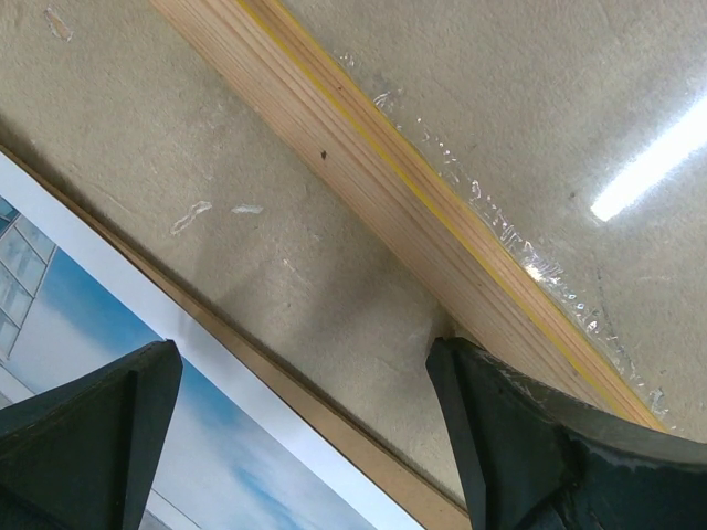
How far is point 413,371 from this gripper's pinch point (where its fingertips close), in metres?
0.035

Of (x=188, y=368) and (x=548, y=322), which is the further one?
(x=188, y=368)

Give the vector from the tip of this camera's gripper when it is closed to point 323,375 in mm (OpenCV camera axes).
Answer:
(4, 11, 12)

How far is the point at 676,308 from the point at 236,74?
0.460 ft

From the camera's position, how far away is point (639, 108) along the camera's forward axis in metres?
0.122

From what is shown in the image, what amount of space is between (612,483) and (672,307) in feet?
0.320

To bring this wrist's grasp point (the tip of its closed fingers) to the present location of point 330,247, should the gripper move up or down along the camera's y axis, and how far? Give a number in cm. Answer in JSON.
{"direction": "up", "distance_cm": 3.2}

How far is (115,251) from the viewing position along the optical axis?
14.8cm

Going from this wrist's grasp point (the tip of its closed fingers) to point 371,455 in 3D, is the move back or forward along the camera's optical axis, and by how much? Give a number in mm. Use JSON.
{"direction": "forward", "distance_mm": 21}

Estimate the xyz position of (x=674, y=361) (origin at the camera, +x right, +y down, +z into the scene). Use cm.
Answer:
(9.6, 2.9, 14.5)

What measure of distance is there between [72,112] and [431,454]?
6.28 inches

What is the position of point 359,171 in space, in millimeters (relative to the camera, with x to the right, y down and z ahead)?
(1, -25, 131)

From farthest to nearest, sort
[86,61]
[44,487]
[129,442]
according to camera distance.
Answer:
[86,61], [129,442], [44,487]

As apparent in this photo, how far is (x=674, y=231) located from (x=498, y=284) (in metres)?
0.048

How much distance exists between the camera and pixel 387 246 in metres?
0.141

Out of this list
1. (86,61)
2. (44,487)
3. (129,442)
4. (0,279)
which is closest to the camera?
(44,487)

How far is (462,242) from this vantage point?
5.29 inches

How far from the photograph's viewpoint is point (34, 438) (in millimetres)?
74

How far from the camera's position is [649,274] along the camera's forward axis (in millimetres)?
136

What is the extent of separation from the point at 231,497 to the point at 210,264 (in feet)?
0.320

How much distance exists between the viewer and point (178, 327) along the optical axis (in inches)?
6.15

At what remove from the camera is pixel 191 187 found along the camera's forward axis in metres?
0.140

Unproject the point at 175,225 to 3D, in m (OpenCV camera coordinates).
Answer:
(-0.055, -0.012, 0.145)

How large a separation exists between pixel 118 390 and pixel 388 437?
0.314 feet

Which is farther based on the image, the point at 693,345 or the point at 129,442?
the point at 693,345

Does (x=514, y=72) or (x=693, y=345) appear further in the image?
(x=693, y=345)

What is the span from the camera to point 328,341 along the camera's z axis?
15.4 centimetres
